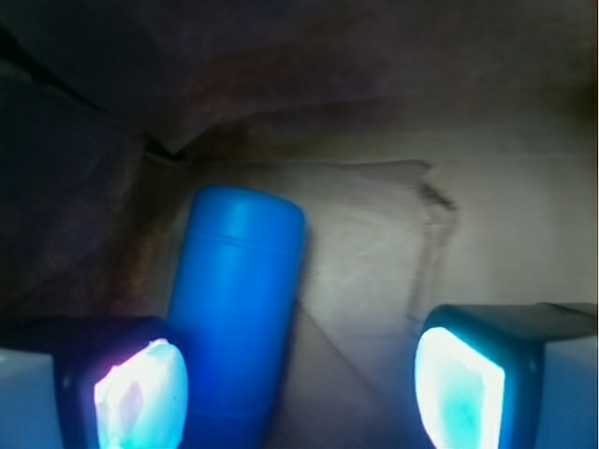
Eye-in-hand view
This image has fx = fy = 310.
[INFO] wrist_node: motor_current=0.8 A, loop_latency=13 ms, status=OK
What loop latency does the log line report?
The log line reports a loop latency of 13 ms.

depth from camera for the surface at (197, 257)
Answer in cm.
8

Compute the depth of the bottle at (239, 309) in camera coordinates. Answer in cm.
8

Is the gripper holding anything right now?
No, its jaws are apart and it doesn't appear to be gripping anything.

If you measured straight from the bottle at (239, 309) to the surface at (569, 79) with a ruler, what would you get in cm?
12

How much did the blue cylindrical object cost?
Can't tell from the photo.

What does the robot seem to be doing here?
It seems to be reaching in to pick up the blue cylinder.

